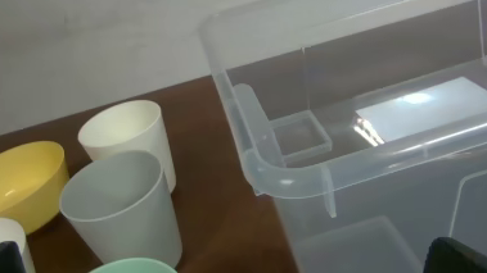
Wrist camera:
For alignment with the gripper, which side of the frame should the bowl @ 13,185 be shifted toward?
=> Right
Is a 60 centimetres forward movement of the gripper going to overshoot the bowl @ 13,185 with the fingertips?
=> Yes
